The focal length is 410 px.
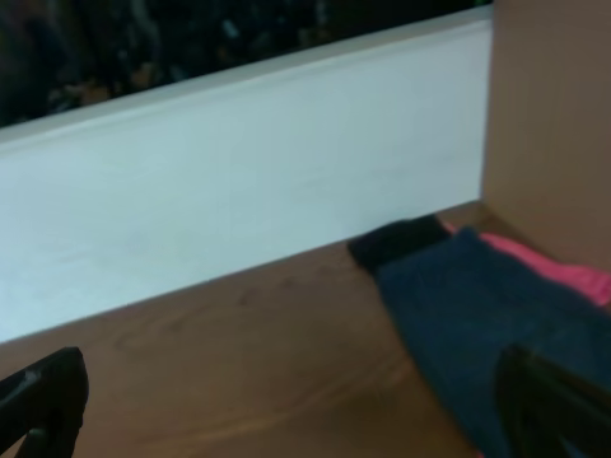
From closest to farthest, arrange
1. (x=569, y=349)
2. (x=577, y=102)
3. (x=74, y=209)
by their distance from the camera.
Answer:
(x=569, y=349) → (x=577, y=102) → (x=74, y=209)

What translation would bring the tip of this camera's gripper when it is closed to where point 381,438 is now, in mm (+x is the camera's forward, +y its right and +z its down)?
(429, 100, 230)

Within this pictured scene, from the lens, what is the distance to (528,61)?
25.93 inches

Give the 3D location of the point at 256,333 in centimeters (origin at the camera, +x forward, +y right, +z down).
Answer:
(70.2, -8.4, 17.9)

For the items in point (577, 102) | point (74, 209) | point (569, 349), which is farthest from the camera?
point (74, 209)

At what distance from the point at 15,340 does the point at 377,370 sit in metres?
0.696

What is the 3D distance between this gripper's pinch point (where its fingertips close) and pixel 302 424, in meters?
0.516

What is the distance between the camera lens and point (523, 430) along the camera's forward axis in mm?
86

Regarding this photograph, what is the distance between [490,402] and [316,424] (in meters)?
0.223

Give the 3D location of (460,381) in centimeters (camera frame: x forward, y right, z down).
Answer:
(55.8, 20.5, 20.3)

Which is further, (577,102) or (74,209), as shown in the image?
(74,209)

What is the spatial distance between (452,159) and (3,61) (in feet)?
2.654

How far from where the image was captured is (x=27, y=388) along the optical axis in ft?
0.237

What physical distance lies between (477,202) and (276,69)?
1.689ft

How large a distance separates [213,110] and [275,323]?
0.370 m

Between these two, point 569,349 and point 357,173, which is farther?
point 357,173

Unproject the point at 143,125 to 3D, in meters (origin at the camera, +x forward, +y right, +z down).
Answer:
(0.622, -0.250, -0.160)

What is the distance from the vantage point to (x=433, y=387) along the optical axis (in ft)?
1.864

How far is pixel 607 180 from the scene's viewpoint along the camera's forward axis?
590 mm

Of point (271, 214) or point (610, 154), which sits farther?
point (271, 214)

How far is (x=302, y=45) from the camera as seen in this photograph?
2.402ft

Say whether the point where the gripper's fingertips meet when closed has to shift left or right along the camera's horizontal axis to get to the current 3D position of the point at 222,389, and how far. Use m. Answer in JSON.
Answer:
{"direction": "left", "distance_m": 0.122}

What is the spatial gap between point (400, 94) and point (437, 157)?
0.514 ft

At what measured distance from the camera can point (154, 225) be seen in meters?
0.712

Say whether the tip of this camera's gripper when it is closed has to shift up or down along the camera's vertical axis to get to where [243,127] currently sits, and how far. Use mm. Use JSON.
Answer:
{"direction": "up", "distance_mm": 200}

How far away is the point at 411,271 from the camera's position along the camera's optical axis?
0.708 m

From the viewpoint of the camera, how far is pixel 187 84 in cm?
65.7
